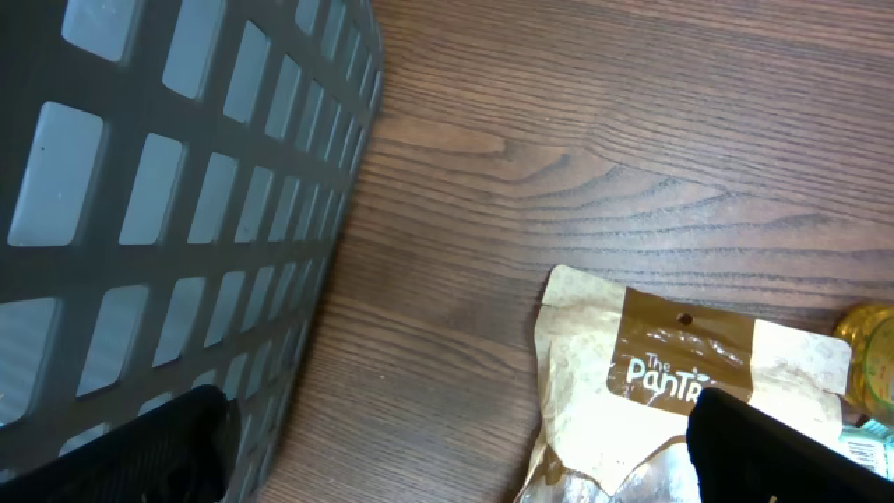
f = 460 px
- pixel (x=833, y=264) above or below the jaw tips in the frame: above
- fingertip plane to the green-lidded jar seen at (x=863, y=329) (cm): 12
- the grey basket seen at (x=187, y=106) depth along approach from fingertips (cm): 5
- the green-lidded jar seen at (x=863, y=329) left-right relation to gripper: right
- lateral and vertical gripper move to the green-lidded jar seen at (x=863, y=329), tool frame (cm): right by 21, down by 6
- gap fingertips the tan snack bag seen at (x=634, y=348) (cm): 18
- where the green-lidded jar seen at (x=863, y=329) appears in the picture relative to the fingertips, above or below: above
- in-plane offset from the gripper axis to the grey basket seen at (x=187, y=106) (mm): left by 64, up by 56
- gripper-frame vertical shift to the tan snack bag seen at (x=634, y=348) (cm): down by 8
